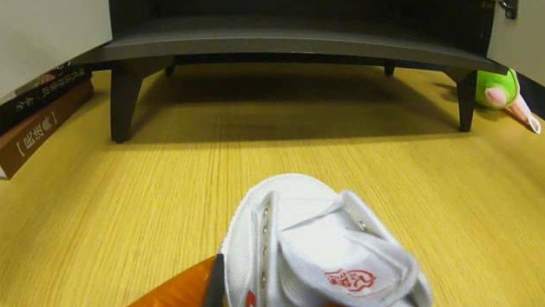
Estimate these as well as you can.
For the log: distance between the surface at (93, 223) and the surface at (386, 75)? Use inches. 21.8 inches
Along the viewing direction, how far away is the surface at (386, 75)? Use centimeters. 51.0 centimeters
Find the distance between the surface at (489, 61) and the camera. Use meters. 0.243 meters
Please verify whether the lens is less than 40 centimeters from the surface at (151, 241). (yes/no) Yes
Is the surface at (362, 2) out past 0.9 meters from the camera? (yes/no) No
